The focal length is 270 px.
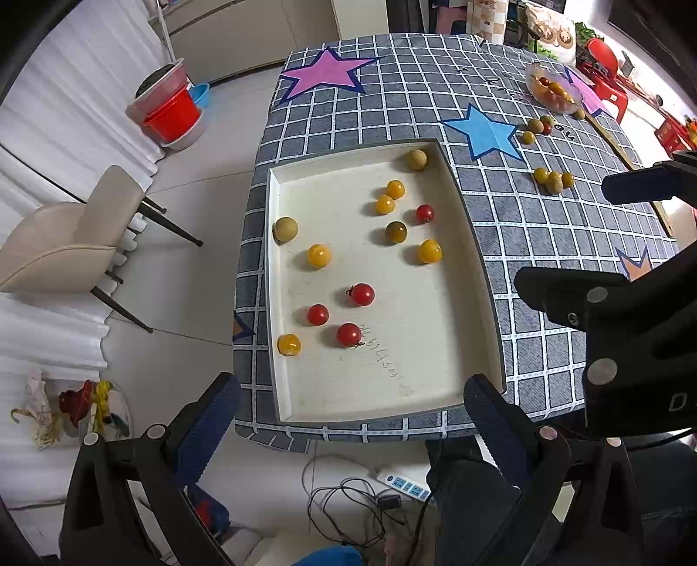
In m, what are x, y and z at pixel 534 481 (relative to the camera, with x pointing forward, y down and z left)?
(0.046, 0.049, -0.049)

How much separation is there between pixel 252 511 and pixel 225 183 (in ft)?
4.552

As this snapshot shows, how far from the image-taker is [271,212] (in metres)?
0.290

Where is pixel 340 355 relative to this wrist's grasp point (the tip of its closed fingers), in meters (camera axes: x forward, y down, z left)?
(0.128, 0.023, 0.010)

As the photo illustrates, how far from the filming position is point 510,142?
0.966 ft

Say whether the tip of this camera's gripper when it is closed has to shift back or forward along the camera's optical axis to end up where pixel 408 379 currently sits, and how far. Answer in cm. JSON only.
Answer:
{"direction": "forward", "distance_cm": 11.4}

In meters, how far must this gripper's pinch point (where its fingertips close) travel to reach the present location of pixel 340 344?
0.131

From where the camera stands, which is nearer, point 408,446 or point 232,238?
point 408,446

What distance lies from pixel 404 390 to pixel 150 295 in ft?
4.077

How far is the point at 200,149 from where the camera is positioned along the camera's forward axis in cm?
117.7

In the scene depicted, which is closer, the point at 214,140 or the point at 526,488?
the point at 526,488

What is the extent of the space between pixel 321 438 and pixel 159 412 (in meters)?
1.064

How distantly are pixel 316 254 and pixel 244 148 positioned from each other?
1196mm

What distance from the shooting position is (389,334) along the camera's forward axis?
0.256 m

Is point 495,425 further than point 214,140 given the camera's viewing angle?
No

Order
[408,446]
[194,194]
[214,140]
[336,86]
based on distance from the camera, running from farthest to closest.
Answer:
[214,140], [194,194], [408,446], [336,86]

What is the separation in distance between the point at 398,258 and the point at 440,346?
0.099m

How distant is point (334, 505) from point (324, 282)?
81.3 cm

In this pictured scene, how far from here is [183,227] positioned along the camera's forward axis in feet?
3.436

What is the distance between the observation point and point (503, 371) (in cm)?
20.4

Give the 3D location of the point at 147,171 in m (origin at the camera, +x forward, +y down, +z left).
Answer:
(1.139, -0.756, 1.228)

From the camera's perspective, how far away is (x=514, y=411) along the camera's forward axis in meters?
0.072

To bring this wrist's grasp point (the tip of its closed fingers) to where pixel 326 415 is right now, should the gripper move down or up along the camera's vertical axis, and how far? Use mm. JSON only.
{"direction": "down", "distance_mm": 81}

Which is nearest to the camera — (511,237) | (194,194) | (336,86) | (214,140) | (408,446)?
(511,237)

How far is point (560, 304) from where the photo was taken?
0.222 ft

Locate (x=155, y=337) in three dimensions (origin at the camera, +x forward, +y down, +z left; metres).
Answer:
(0.941, 0.175, 0.855)

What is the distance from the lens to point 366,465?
71.5cm
